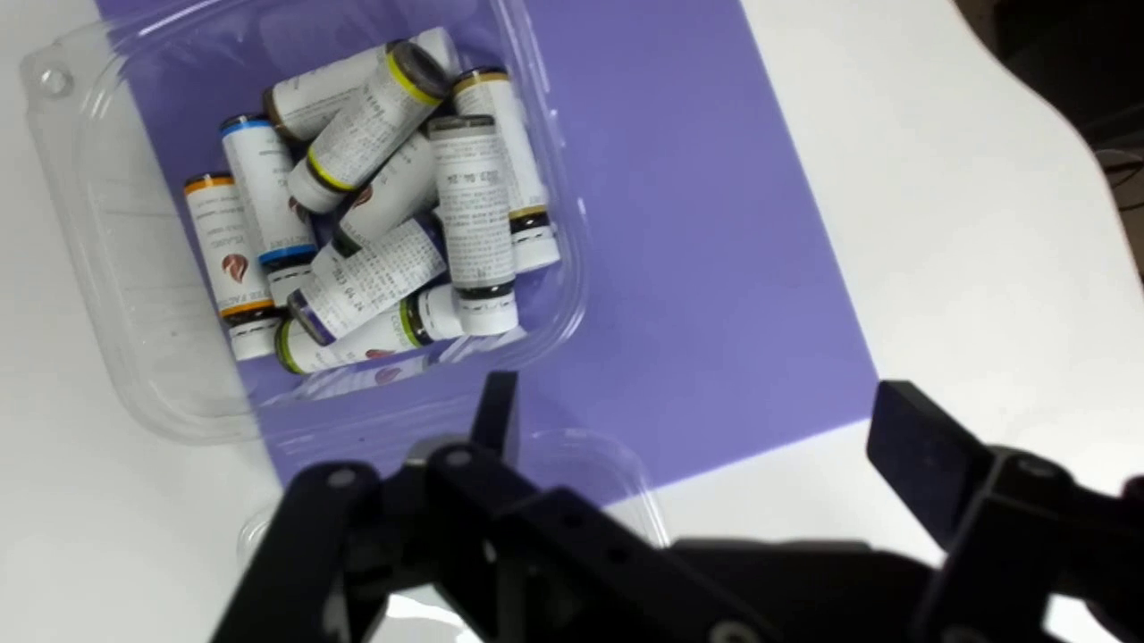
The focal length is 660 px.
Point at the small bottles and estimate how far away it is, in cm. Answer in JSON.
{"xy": [474, 215], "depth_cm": 23.7}
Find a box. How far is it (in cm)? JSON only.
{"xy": [148, 304], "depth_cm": 30.7}
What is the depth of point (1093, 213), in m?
0.246
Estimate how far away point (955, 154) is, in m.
0.251
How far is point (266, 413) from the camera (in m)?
0.304
